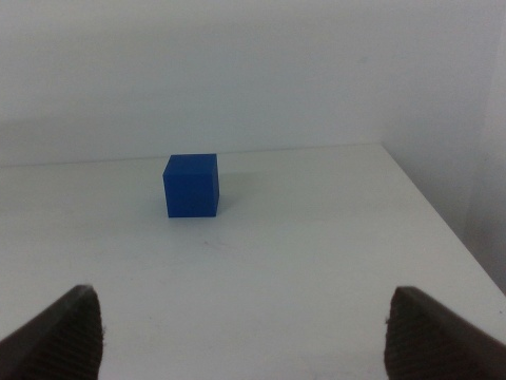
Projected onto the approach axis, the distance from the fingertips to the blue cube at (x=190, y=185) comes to 35 cm.
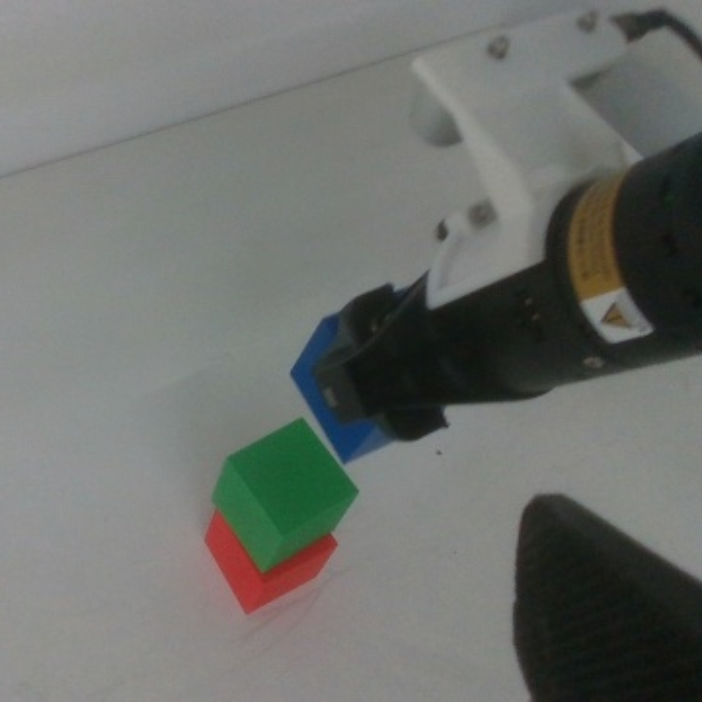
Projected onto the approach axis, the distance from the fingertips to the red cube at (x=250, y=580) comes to 30 cm.
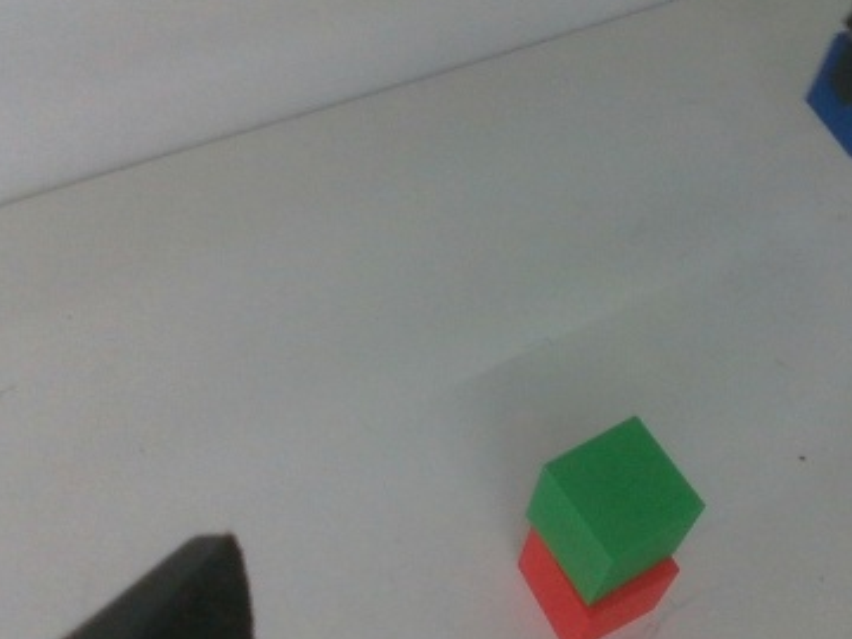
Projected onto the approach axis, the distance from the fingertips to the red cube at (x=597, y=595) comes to 28 cm.
